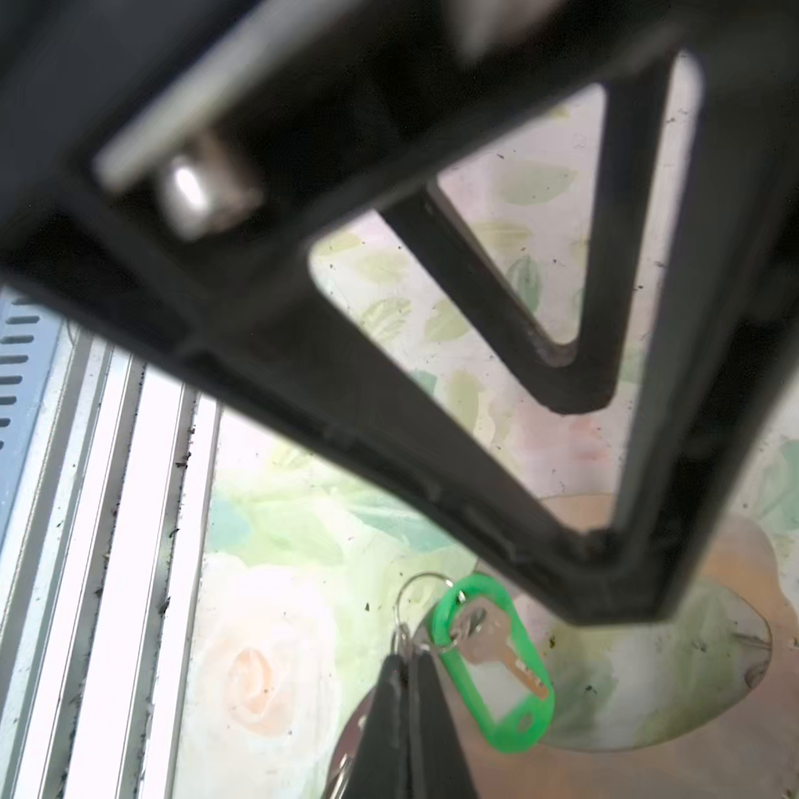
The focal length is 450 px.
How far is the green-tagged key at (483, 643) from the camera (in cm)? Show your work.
Actual size ≈ 4.6 cm
Edge pixels: (454, 585), (533, 743)
Size in the image = √((533 - 454)² + (743 - 585)²) = 177 px
Depth = focal length × actual size / size in the image = 450 × 4.6 / 177 = 11.7 cm
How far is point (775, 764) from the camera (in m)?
0.156
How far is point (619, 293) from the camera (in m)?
0.095
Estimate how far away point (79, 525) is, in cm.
20.4
